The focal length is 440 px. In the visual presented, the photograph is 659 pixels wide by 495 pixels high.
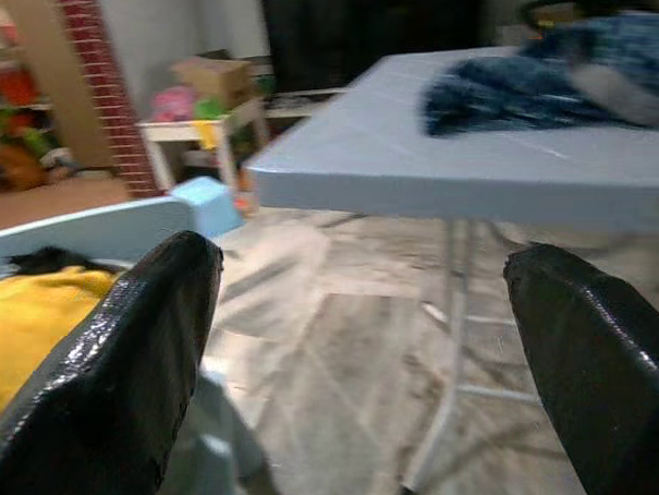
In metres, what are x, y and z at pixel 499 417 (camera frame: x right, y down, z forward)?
(0.391, 0.390, 1.030)

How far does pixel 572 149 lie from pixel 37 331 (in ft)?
1.730

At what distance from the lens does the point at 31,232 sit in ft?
2.205

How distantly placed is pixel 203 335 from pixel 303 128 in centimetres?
51.4

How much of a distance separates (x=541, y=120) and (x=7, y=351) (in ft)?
1.865

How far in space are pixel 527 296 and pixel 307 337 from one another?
126.2cm

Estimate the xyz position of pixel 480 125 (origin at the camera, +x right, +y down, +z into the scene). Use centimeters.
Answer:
(16.8, -13.5, 49.3)

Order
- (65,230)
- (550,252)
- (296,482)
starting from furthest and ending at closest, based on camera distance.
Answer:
1. (296,482)
2. (65,230)
3. (550,252)

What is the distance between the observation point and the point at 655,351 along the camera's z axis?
2.47 inches

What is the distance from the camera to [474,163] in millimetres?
419

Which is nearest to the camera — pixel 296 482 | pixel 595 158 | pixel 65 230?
pixel 595 158

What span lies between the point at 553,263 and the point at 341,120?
53.2 centimetres

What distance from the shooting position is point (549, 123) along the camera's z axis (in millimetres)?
479

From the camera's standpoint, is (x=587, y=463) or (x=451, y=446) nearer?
(x=587, y=463)

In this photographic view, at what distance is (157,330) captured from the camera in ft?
0.222

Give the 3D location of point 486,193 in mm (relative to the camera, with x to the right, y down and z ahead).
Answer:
(140, -48, 397)

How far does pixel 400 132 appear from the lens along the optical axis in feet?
1.702

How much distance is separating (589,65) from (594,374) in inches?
19.85

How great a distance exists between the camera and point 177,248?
0.281 ft

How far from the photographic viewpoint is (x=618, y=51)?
45.4cm

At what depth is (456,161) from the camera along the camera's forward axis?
0.426m

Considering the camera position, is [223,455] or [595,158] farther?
[223,455]

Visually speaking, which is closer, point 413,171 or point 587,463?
point 587,463
